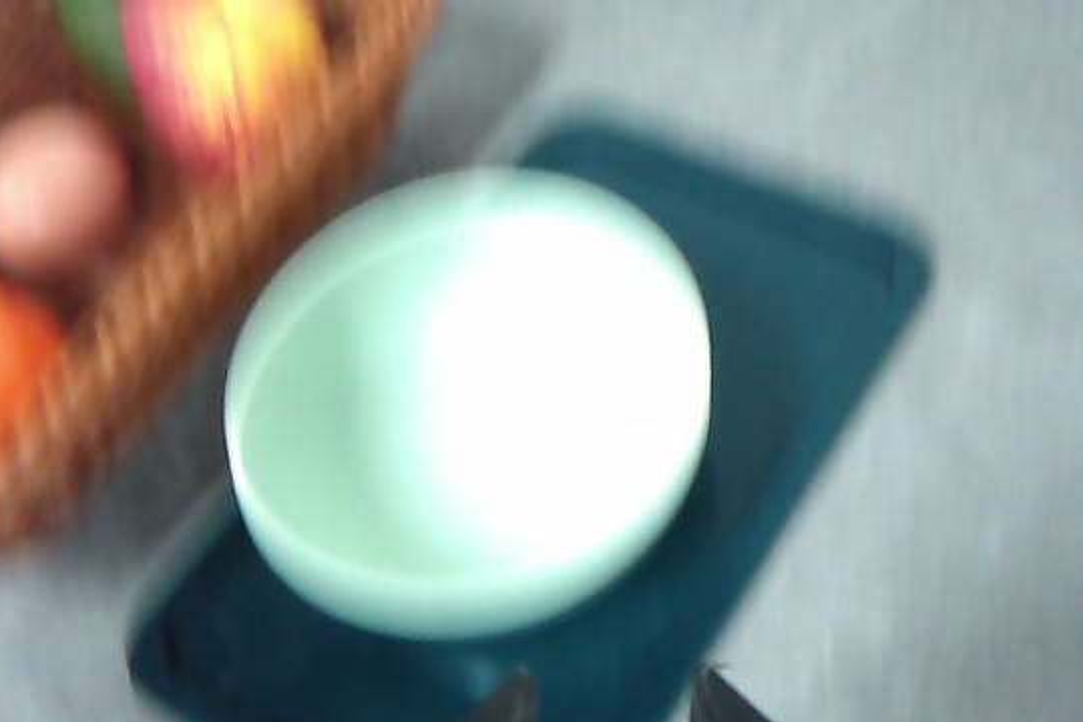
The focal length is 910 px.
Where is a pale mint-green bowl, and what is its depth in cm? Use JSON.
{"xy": [469, 373], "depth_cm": 28.7}
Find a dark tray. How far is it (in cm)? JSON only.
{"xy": [332, 704], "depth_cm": 27.5}
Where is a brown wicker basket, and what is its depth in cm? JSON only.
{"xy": [205, 242], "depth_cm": 28.0}
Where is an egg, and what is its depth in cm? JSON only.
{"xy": [51, 171], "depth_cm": 31.9}
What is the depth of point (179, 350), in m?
0.322
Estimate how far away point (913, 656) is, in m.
0.263
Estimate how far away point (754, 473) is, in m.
0.287
